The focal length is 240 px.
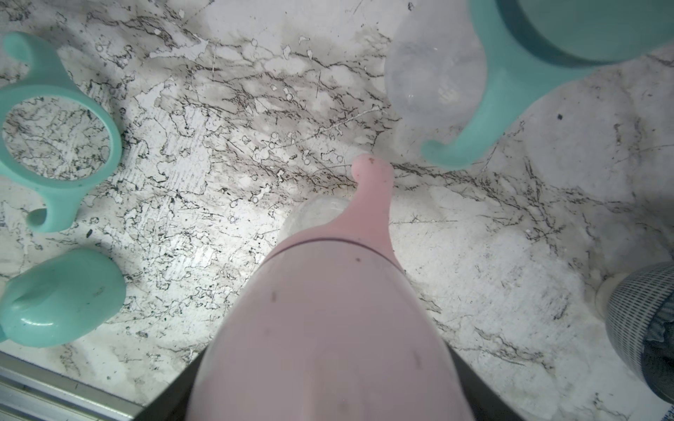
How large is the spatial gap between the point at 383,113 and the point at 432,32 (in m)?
0.073

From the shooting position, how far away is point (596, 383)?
0.830 ft

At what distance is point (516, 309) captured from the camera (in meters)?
0.237

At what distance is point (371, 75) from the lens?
20.0 cm

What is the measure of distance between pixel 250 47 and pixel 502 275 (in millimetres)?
301

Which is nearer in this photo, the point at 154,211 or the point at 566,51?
the point at 566,51

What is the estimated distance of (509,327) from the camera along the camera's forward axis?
239 mm

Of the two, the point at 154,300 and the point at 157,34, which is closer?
the point at 157,34

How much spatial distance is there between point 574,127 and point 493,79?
202 millimetres

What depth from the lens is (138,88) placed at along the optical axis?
19.3cm

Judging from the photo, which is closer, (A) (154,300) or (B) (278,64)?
(B) (278,64)

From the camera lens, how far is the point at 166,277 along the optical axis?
216 mm

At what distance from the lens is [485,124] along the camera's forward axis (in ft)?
0.333

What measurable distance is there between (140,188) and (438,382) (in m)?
0.245

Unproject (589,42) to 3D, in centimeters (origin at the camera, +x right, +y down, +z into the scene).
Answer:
(7.4, -4.3, 6.7)

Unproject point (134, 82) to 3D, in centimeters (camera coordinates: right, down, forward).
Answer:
(-15.8, -9.3, 19.2)

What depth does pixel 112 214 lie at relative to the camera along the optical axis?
20.6 centimetres

